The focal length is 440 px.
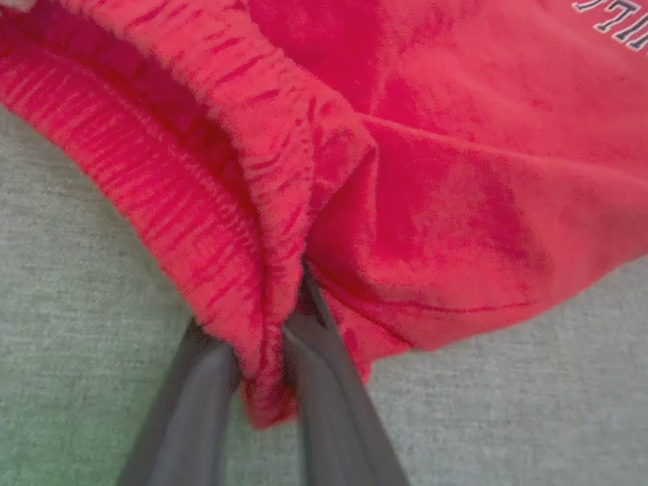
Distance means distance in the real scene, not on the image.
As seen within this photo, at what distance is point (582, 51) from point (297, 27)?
0.116 meters

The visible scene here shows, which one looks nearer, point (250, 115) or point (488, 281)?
point (250, 115)

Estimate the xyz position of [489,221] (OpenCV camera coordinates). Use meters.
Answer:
(0.043, -0.006, 0.126)

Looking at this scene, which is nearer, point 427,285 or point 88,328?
point 88,328

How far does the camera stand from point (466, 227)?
124 mm

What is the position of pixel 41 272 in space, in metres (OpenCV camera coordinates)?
(-0.064, 0.007, 0.089)

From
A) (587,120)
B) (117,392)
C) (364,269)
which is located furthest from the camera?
(587,120)

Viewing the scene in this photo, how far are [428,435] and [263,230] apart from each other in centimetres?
6.4

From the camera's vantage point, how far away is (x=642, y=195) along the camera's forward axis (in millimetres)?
142

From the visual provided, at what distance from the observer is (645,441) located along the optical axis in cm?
13.6

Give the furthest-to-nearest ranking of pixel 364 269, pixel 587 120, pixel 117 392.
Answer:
pixel 587 120
pixel 364 269
pixel 117 392

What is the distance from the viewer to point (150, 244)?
9.3 cm

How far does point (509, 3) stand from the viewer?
6.33 inches

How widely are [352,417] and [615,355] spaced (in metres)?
0.109

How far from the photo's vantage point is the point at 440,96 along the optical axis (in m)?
0.132

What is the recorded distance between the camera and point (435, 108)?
130 mm

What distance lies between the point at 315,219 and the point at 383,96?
4.3cm

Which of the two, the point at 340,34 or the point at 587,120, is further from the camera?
the point at 587,120

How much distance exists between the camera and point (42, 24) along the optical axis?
0.315 ft

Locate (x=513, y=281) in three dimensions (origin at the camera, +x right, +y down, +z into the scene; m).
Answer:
(0.049, 0.010, 0.127)

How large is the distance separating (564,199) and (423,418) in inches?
2.86

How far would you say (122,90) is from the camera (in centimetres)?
9.9

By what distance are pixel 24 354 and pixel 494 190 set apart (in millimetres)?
122
